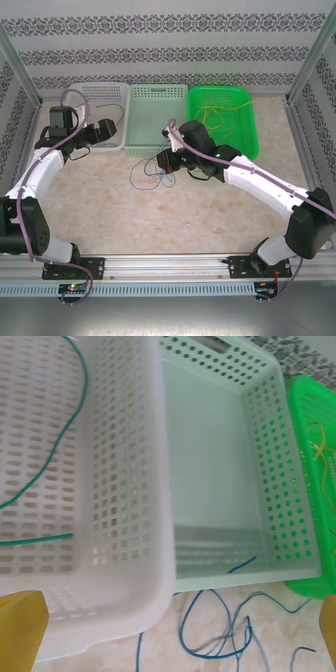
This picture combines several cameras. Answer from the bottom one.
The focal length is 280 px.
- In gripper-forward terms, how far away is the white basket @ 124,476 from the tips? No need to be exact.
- approx. 157mm
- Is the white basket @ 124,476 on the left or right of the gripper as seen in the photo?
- left
